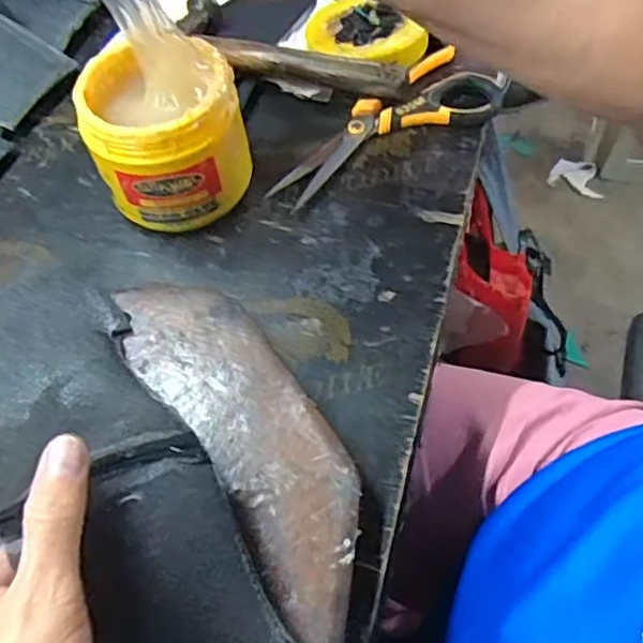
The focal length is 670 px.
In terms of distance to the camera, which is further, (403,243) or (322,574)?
(403,243)

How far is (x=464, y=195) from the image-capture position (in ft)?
1.438

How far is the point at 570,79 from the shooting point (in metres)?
0.314

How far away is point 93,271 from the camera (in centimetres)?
42.6

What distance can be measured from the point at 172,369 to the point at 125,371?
25mm

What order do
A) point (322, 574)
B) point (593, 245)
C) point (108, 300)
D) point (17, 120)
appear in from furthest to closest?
point (593, 245) → point (17, 120) → point (108, 300) → point (322, 574)

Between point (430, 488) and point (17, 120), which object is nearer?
point (430, 488)

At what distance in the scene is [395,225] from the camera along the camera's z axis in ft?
1.409

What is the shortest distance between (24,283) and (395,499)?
0.823ft

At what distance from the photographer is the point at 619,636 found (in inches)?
9.72

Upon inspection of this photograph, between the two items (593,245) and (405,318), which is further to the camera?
(593,245)

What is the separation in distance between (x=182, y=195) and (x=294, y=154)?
10.1 centimetres

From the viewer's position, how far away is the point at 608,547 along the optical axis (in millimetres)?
277

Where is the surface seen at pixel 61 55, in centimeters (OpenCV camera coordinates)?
(-20.5, -21.0, 52.7)

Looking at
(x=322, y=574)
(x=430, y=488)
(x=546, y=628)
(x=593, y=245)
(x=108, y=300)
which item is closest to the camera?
(x=546, y=628)

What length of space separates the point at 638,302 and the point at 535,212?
25.4 cm

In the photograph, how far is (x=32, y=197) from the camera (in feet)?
1.528

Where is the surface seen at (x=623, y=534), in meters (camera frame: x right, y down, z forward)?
(0.125, 0.088, 0.277)

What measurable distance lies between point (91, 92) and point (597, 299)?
41.86 inches

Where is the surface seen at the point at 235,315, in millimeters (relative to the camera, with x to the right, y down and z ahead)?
(-49, -3, 381)

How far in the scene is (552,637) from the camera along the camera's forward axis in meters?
0.264

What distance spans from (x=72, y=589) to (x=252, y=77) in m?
0.391

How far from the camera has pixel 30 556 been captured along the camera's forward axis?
23.2cm
